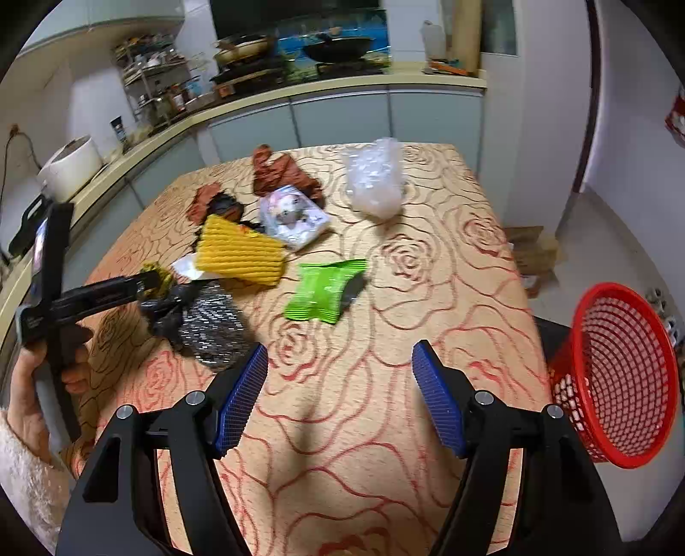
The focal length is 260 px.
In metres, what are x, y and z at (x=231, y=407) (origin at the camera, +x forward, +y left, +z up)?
(0.075, 0.036, -0.042)

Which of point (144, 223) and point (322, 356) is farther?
point (144, 223)

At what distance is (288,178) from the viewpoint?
0.29m

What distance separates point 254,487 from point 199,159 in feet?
3.91

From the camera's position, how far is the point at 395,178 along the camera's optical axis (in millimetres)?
262

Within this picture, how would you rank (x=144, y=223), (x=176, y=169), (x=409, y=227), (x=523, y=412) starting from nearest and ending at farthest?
(x=523, y=412) < (x=409, y=227) < (x=144, y=223) < (x=176, y=169)

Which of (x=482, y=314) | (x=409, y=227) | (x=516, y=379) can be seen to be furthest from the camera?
(x=409, y=227)

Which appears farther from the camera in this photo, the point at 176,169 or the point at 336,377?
the point at 176,169

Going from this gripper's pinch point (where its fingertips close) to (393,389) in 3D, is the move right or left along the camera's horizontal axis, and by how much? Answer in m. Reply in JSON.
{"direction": "right", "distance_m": 0.034}

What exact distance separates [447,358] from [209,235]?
0.21 m

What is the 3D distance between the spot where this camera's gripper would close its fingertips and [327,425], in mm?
61

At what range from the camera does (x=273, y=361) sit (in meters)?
0.19

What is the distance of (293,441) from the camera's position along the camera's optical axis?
0.15 meters

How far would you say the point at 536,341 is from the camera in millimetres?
160

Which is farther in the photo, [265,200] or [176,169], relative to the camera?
[176,169]

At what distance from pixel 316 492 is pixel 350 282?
0.552 feet

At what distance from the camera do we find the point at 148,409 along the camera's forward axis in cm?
16.4

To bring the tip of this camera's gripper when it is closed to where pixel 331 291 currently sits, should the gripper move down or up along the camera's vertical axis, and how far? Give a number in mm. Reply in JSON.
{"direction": "up", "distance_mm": 29}

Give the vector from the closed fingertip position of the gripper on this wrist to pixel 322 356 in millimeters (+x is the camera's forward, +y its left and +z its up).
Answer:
(57, 14, -19)

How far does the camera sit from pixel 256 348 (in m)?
0.11

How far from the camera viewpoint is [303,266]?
9.00 inches

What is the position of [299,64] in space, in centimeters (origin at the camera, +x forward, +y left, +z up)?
(106.5, 22.3, 118.3)

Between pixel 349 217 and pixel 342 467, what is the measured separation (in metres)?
0.25

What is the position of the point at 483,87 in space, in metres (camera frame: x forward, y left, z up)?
(0.681, -0.539, 0.728)

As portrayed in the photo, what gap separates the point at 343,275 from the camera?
206 mm

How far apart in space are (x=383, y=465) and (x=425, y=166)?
1.269 feet

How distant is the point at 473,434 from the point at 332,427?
0.11m
